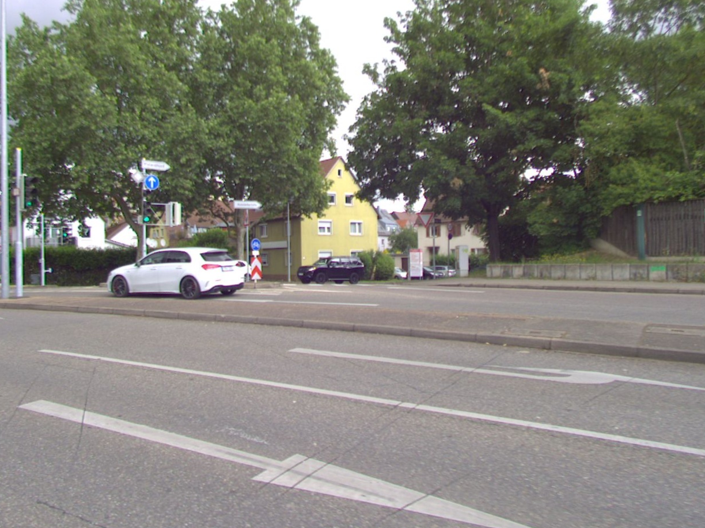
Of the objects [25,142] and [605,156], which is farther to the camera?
[25,142]

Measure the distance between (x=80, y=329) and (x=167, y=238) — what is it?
2471 inches

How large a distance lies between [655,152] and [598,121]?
2.26 meters

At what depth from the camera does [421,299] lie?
603 inches

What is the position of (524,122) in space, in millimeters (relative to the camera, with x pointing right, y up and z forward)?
(6197, 4992, 21034)

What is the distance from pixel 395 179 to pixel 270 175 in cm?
1646

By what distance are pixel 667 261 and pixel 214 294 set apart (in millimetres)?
13705

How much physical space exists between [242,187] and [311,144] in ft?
20.7

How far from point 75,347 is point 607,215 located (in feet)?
54.2

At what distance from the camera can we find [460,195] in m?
24.3

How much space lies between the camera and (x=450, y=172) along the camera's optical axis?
22.7m

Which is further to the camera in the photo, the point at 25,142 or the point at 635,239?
the point at 25,142

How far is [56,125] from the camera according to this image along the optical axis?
31039mm

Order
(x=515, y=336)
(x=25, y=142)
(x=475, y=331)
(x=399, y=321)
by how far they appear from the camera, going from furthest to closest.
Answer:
1. (x=25, y=142)
2. (x=399, y=321)
3. (x=475, y=331)
4. (x=515, y=336)

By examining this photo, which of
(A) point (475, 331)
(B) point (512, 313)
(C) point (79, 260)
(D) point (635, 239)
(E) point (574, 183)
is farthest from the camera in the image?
(C) point (79, 260)

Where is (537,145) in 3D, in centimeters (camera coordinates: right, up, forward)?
(671, 420, 2121)

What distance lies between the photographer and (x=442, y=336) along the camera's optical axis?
332 inches

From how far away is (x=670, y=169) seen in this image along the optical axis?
19674 mm

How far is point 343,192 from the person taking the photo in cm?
5682

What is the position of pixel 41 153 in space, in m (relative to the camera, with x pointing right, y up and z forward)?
(-17.24, 5.94, 30.74)

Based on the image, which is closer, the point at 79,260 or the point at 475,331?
the point at 475,331

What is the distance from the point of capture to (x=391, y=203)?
32633mm

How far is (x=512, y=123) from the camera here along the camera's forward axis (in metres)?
21.3
